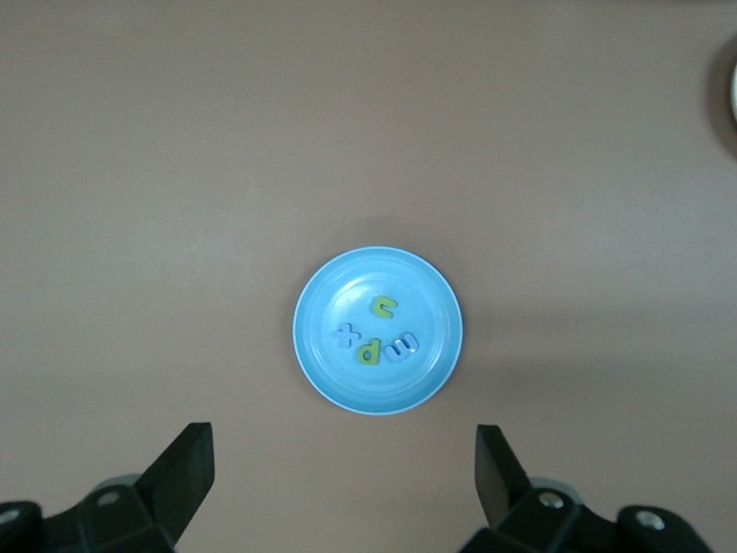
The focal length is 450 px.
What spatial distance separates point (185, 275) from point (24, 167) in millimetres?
242

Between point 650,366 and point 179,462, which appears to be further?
point 650,366

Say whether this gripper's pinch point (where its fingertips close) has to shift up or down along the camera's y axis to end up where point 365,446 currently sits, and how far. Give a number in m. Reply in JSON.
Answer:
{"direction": "down", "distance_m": 0.143}

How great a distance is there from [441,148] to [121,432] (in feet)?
1.755

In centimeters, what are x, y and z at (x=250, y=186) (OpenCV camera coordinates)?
(-15.0, -11.8, 55.0)

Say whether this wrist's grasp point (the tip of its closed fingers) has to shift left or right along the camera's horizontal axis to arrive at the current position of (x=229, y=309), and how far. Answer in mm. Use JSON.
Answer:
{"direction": "left", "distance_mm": 166}

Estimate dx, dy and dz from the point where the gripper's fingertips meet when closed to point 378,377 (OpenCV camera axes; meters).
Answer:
(0.018, 0.055, 0.382)

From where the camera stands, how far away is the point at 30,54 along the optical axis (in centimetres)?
54.8

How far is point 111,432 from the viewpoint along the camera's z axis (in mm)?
556

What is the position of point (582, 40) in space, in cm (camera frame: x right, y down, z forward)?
(26.0, -29.8, 54.9)

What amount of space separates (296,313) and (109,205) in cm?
27.3

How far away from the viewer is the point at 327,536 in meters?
0.558

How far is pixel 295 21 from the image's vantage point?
0.548m

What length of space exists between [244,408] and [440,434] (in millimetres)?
246

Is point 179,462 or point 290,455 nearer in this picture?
point 179,462

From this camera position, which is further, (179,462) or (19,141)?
(19,141)

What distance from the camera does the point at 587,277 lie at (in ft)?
1.812

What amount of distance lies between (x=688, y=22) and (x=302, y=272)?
22.36 inches

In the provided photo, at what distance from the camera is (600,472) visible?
55.6 cm

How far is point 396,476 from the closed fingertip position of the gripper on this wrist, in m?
0.434

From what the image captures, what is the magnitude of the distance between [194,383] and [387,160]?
36.6 centimetres

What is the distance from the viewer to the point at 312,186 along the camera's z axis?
1.806ft

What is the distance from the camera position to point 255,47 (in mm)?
548

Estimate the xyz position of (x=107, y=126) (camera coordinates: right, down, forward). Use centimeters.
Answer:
(-32.8, -19.3, 54.9)

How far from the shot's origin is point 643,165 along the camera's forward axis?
0.551 m
